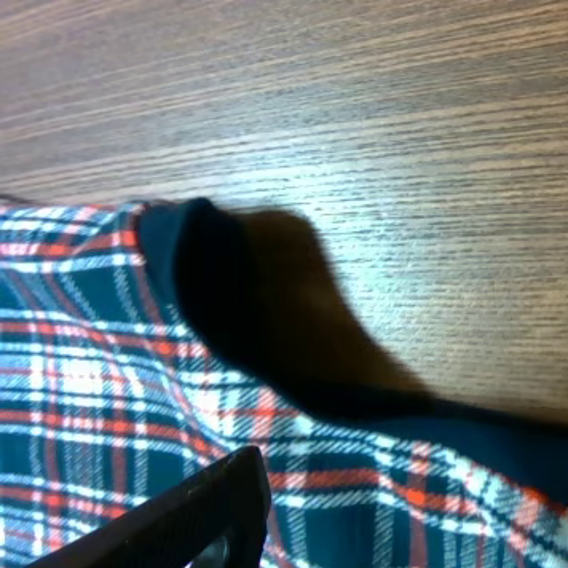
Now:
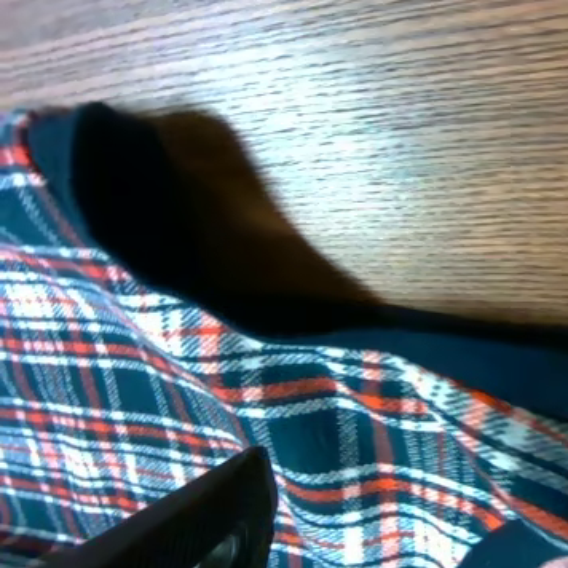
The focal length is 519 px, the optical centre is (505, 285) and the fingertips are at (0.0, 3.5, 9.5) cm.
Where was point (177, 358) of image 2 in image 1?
[226, 438]
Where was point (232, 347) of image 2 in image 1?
[282, 430]
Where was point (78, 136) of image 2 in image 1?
[185, 224]
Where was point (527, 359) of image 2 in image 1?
out of view
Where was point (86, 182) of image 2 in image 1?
[184, 265]
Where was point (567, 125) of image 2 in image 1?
out of view
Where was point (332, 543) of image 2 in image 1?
out of view
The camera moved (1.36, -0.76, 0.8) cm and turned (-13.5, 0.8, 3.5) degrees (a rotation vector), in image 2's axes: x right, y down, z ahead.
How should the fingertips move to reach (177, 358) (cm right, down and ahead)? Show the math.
Same point in image 1: (226, 438)
Lens distortion: small
With the camera's turn undone = (226, 438) rotated by (13.5, -0.8, -3.5) degrees = (235, 328)
Parallax in x = 235 - 177 = 58 px
Pixels from centre = 235 - 505 = -270 px
Depth = (focal length * move right - pixels from centre * move ahead) / parallax = (519 * 1.36 - (-270) * 0.8) / 58 = (705.84 - (-216)) / 58 = 921.84 / 58 = 15.9 cm
Right of the camera: about -10.2 cm
Down from the camera: about 2.2 cm
From the fingertips = (right, down, depth) - fingertips = (-10.2, 2.2, 15.9) - (0.0, 3.5, 9.5) = (-10.2, -1.3, 6.4) cm
Would closing now pinch that exact spot? no
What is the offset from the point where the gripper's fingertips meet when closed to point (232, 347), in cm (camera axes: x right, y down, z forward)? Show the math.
Same point in image 1: (282, 430)
Lens distortion: small
With the camera's turn undone = (282, 430) rotated by (13.5, -0.8, -3.5) degrees = (288, 318)
Parallax in x = 288 - 232 = 56 px
Pixels from centre = 288 - 505 = -217 px
Depth = (focal length * move right - pixels from centre * move ahead) / parallax = (519 * 1.36 - (-217) * 0.8) / 56 = (705.84 - (-173.6)) / 56 = 879.44 / 56 = 15.7 cm
Right of the camera = (x - centre x) * depth / focal length = (232 - 505) * 15.7 / 519 = -8.3 cm
Down from the camera = (y - centre y) * depth / focal length = (347 - 285) * 15.7 / 519 = 1.9 cm
From the fingertips = (right, down, depth) - fingertips = (-8.3, 1.9, 15.7) - (0.0, 3.5, 9.5) = (-8.3, -1.6, 6.2) cm
Would closing now pinch that exact spot? no
